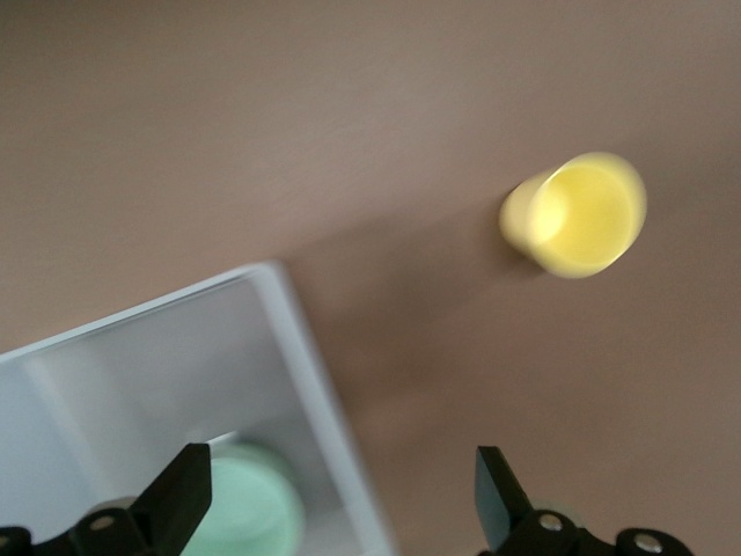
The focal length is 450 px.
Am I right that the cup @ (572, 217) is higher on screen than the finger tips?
Yes.
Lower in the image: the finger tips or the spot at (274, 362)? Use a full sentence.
The finger tips are lower in the image.
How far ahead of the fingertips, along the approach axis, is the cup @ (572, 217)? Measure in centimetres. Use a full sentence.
In the pointing direction, the distance still to close between the jaws and the cup @ (572, 217) is 22.0 cm.
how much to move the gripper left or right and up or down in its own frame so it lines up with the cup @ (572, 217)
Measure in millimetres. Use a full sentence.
Move the gripper 176 mm to the right and 99 mm up.
